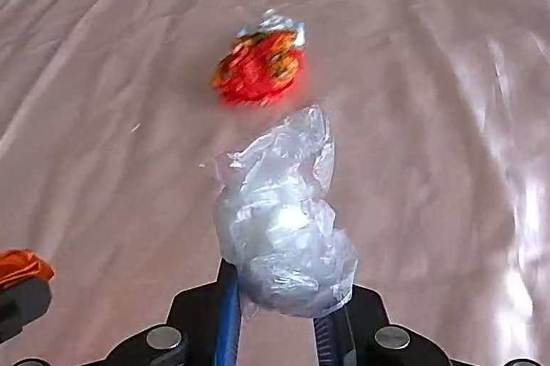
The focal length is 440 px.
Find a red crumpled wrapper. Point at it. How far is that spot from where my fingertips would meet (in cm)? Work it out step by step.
Where the fingertips would meet: at (275, 269), depth ≈ 12.9 cm
Red crumpled wrapper: at (263, 69), depth ≈ 30.6 cm
Ahead = object depth − fingertip depth = 30.6 − 12.9 = 17.7 cm
Right of the fingertips ≈ -0.7 cm
Down from the fingertips ≈ -9.2 cm
Distance = √(ahead² + right² + down²) = √(17.7² + (-0.7)² + (-9.2)²) = 20.0 cm
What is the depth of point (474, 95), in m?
0.286
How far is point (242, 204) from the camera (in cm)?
10.6
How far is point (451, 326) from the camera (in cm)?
18.7
